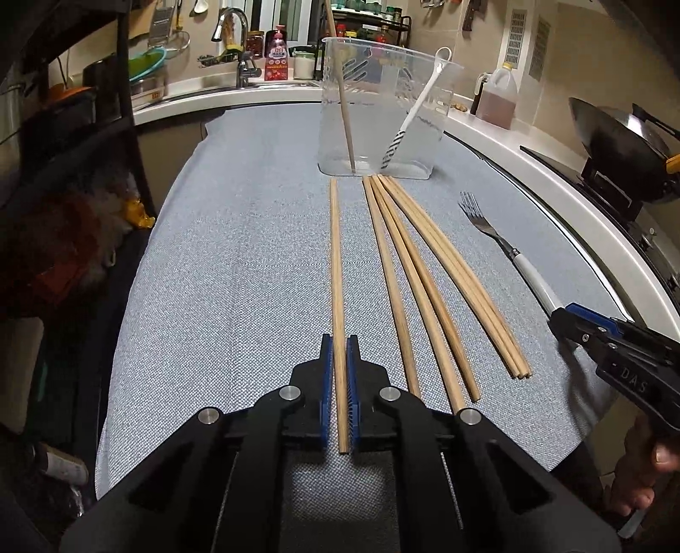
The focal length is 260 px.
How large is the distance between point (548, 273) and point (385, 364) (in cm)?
20.2

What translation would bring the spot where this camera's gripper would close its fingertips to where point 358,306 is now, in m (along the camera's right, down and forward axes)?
(0.011, -0.017, 0.020)

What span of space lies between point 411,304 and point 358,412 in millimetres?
95

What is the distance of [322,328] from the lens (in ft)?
0.449

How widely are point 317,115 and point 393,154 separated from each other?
316 millimetres

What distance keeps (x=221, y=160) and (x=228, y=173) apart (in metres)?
0.053

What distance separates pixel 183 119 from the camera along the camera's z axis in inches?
21.04

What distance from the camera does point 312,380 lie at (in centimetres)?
8.8

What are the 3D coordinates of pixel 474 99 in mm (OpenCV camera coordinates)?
(495, -653, 705)

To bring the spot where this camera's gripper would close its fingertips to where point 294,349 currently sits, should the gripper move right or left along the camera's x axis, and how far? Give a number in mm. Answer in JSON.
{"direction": "left", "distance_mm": 23}

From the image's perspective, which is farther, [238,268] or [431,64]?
[431,64]

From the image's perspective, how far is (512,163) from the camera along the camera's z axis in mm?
339

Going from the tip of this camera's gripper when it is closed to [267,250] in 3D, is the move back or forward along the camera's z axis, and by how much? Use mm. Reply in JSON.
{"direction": "forward", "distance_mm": 45}

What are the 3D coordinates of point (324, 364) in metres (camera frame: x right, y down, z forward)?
(-0.006, 0.034, 0.096)

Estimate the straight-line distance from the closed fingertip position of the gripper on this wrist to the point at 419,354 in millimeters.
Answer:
43

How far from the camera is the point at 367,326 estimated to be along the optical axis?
5.56 inches

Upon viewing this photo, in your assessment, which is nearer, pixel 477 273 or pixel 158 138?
pixel 477 273

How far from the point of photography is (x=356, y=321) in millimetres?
143

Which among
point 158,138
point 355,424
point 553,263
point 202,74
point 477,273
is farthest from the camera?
point 202,74

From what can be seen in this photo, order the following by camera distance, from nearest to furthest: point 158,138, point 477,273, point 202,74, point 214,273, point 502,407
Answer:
point 502,407 < point 214,273 < point 477,273 < point 158,138 < point 202,74

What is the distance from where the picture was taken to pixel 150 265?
0.154 metres

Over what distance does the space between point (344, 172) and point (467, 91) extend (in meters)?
0.870

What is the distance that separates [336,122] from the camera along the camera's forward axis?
0.240 metres

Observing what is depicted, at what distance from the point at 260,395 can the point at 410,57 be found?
0.305 m

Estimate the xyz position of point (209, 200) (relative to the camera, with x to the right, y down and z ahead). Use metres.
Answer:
(-0.125, -0.073, 0.219)

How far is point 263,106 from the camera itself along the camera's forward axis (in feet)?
1.867
